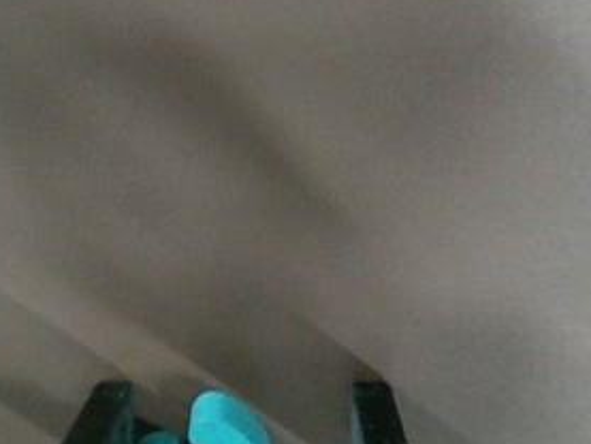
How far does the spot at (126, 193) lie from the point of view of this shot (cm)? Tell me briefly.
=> Looks like 14.1 centimetres.
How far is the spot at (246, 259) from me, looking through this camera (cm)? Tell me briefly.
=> It's roughly 14.6 centimetres from the lens.
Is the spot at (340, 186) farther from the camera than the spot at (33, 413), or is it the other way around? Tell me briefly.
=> It would be the spot at (33, 413).
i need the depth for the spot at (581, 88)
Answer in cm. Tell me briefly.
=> 13.1 centimetres.
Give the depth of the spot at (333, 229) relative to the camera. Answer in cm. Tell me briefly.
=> The spot at (333, 229) sits about 14.3 centimetres away.
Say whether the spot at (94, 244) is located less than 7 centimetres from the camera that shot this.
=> no
